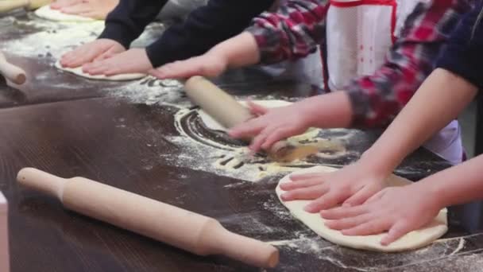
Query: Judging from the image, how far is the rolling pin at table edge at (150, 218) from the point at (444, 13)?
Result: 70 cm.
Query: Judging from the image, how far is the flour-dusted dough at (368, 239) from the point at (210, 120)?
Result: 57 cm.
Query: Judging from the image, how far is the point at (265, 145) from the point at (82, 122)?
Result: 38 cm.
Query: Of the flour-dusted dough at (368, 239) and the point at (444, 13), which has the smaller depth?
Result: The flour-dusted dough at (368, 239).
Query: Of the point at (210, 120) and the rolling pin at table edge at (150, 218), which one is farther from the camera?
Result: The point at (210, 120).
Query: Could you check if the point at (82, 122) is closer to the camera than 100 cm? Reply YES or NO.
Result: NO.
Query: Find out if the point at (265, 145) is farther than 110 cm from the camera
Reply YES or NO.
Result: YES.
